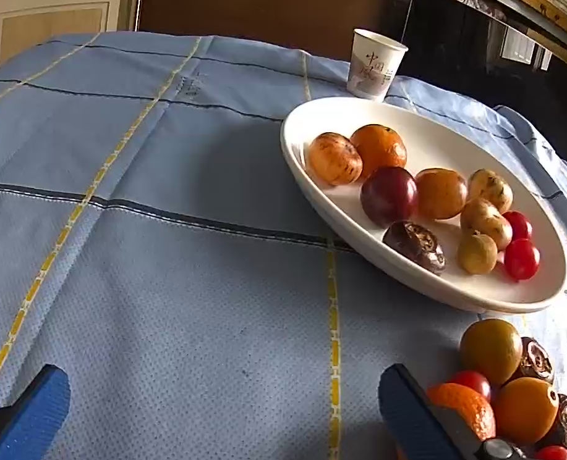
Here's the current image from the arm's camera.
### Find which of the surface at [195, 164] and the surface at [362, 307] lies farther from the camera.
the surface at [195, 164]

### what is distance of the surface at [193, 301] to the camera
187 millimeters

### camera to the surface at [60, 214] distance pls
207 millimeters

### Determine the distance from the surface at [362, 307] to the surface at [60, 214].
190 millimeters

